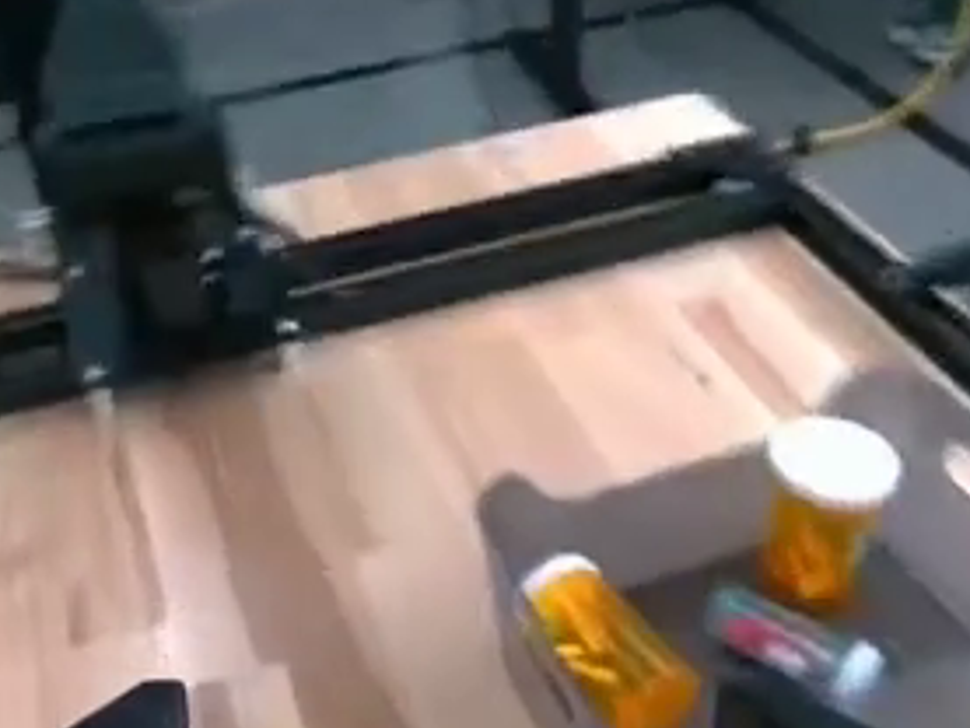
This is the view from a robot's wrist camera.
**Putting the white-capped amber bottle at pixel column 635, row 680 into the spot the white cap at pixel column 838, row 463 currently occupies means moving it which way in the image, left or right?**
right

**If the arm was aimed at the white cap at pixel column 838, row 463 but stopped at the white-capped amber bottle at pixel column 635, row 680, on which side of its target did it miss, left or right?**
left

